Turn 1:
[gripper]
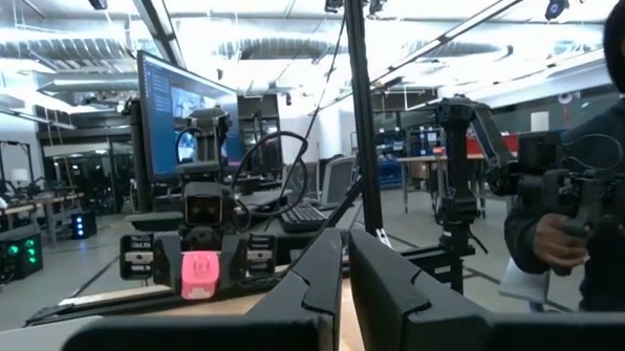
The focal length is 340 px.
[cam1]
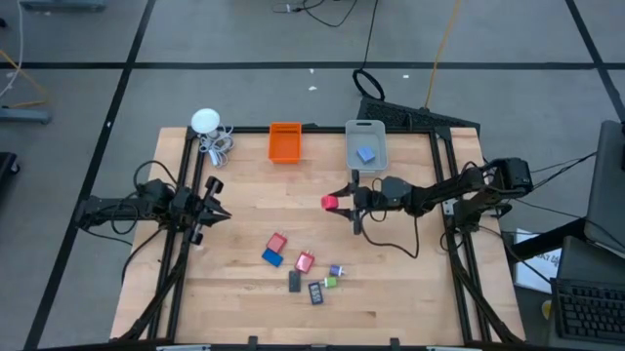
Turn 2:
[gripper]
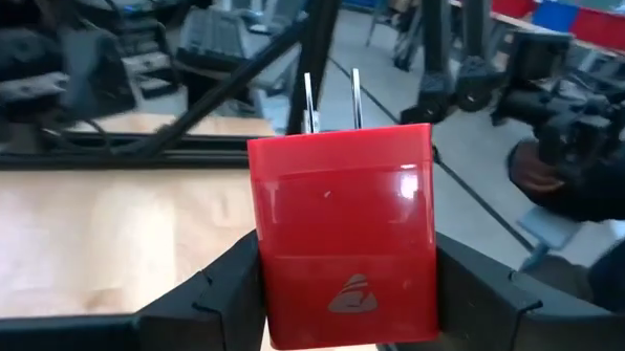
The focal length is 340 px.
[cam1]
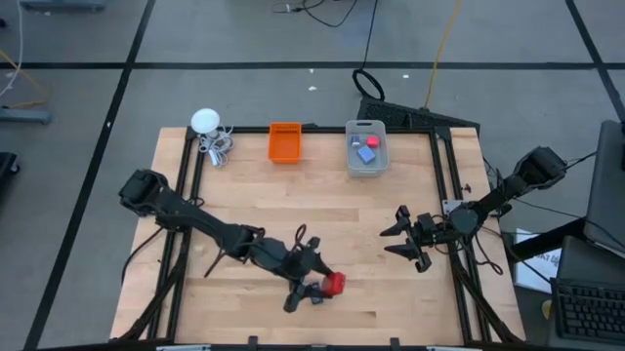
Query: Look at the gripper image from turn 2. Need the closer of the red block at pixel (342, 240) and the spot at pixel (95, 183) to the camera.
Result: the red block at pixel (342, 240)
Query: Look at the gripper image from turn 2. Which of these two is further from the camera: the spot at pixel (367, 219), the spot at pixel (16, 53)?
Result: the spot at pixel (16, 53)
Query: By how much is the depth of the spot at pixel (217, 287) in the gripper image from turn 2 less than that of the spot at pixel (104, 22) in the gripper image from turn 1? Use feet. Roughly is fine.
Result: 13 ft
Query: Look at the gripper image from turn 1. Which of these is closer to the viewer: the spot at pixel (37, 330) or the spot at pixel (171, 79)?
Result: the spot at pixel (37, 330)
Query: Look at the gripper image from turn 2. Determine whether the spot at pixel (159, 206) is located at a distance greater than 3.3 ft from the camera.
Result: no
